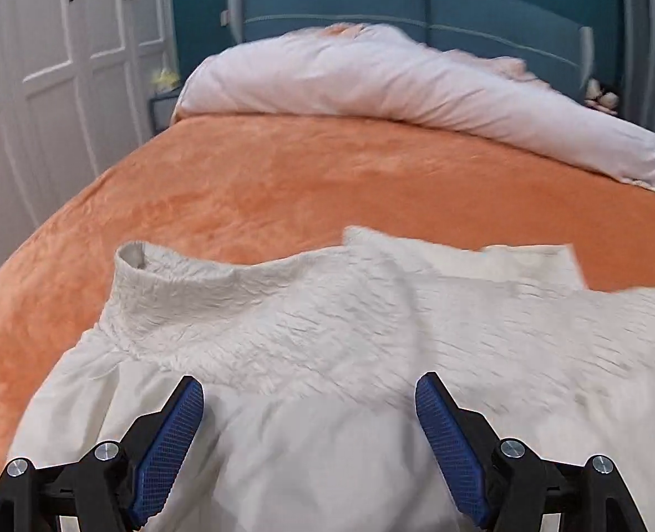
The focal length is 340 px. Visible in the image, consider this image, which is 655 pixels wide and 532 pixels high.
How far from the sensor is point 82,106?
107.1 centimetres

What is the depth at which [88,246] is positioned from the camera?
36.0 cm

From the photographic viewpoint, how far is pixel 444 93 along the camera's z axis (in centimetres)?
73.5

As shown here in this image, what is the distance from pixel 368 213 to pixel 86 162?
134.5 cm

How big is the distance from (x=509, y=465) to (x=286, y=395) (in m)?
0.100

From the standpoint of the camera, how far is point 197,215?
418mm

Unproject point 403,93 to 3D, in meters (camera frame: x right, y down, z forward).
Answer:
(0.190, -0.428, 0.762)

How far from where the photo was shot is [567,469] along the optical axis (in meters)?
0.063

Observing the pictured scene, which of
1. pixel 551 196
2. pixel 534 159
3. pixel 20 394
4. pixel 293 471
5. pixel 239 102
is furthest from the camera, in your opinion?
pixel 239 102

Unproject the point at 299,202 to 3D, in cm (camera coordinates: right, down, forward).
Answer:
(-3.6, -8.3, 44.5)

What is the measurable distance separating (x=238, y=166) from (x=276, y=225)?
0.222m

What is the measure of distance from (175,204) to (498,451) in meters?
0.472

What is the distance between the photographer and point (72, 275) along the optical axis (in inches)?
12.39

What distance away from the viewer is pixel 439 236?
0.384m

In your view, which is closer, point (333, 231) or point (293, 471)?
point (293, 471)

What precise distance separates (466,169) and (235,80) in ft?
2.130

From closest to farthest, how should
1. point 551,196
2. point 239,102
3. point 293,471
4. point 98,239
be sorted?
point 293,471 < point 98,239 < point 551,196 < point 239,102

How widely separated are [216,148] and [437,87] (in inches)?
21.30

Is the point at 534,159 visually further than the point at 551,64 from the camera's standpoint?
No

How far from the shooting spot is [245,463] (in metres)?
0.115

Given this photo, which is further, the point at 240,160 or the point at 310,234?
the point at 240,160

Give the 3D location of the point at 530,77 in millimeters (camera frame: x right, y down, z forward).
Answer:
(906, -852, 1167)

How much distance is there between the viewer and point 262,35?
1.465 meters
